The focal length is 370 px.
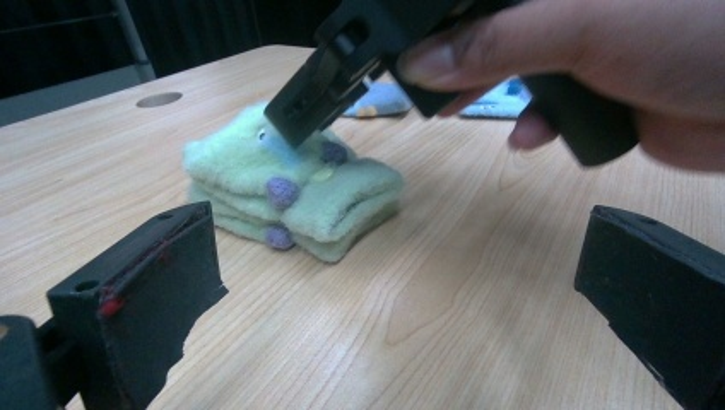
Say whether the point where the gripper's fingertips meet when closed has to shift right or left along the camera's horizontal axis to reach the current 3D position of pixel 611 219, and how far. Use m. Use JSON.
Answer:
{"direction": "right", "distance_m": 0.045}

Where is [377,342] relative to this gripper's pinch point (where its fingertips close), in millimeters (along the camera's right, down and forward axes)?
(-4, 48, 35)

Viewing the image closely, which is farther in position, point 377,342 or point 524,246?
point 524,246

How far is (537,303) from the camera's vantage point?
15.9 centimetres

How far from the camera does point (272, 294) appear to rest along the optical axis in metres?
0.172

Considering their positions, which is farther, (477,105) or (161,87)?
(161,87)

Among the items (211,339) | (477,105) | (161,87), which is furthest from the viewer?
(161,87)

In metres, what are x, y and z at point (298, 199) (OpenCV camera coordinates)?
(-0.032, -0.003, 0.185)

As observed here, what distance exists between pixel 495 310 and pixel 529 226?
64mm

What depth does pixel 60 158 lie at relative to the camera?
31.1cm

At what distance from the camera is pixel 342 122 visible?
1.083 ft

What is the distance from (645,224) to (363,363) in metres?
0.104

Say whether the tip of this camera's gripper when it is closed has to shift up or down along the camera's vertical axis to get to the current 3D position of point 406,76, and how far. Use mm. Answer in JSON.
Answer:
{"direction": "up", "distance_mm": 54}

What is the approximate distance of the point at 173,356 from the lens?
7.8cm

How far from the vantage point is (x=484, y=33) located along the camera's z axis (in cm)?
11.7

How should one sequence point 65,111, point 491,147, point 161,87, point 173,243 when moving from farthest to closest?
point 161,87, point 65,111, point 491,147, point 173,243

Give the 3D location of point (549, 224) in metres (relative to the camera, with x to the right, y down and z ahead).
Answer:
(0.102, 0.010, 0.201)

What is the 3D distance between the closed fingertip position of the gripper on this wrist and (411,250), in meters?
0.081

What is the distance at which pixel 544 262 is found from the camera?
17.9cm

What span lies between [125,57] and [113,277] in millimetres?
1779

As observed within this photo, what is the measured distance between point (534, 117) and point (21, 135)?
455 millimetres

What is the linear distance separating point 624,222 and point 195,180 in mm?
191

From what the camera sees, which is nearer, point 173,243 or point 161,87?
point 173,243

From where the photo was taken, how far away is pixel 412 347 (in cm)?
14.6

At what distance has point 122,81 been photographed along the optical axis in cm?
150.7

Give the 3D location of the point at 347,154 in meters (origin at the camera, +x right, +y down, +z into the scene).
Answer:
(-0.008, -0.028, 0.205)

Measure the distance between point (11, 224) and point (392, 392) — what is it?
262 millimetres
